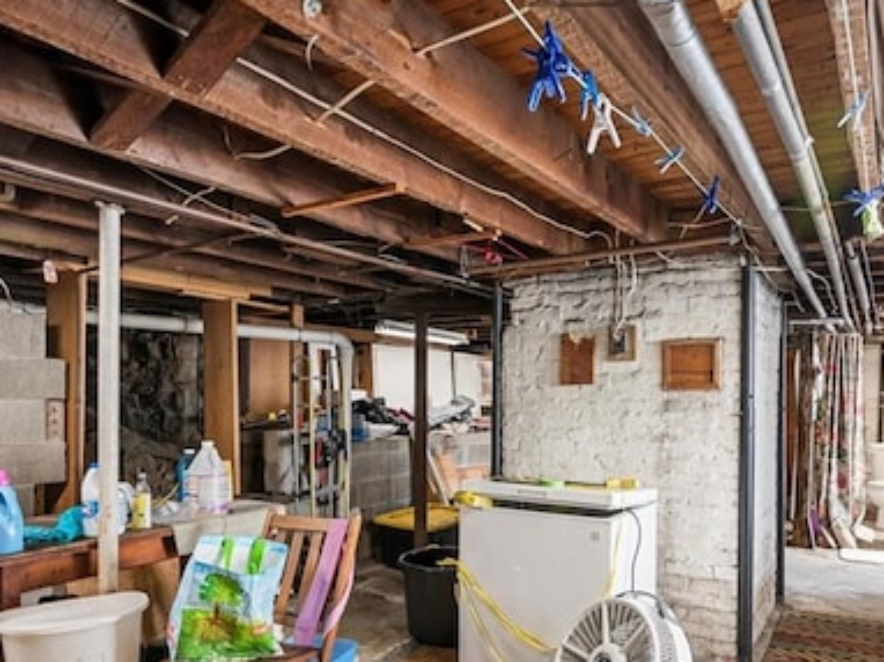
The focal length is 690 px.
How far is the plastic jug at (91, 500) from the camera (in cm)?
275.2
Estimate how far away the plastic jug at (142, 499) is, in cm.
279.7
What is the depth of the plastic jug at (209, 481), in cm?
328.1
